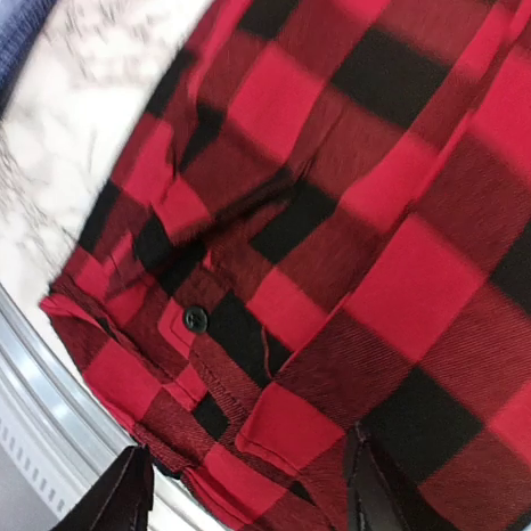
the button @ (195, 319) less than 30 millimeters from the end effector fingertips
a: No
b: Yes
a
